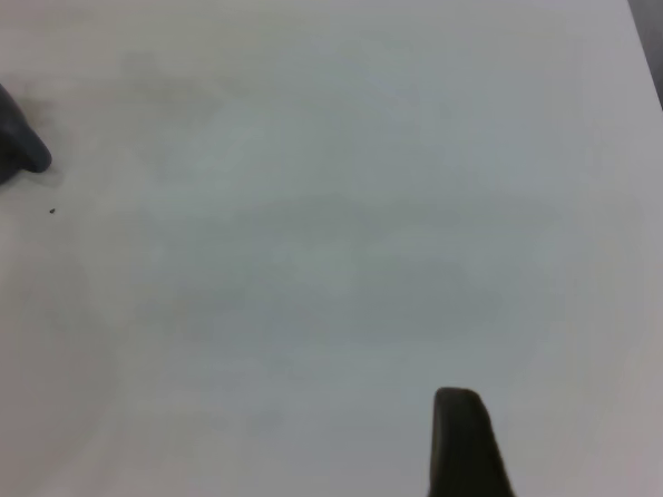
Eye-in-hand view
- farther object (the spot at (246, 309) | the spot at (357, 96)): The spot at (357, 96)
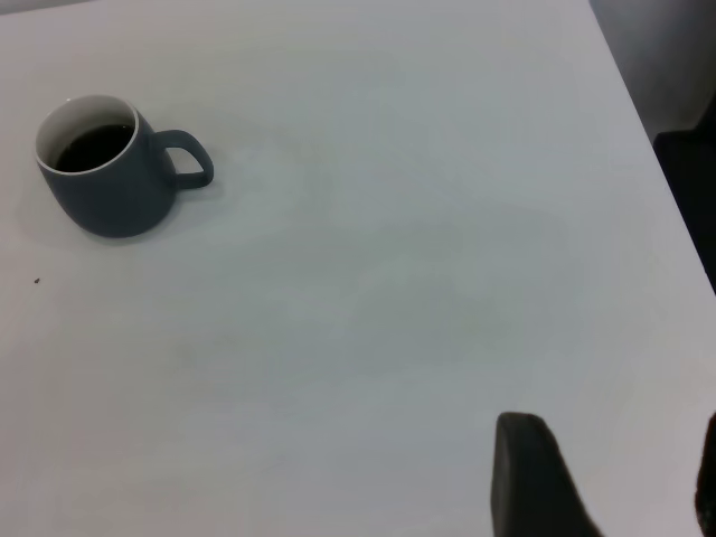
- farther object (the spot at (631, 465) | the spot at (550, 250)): The spot at (550, 250)
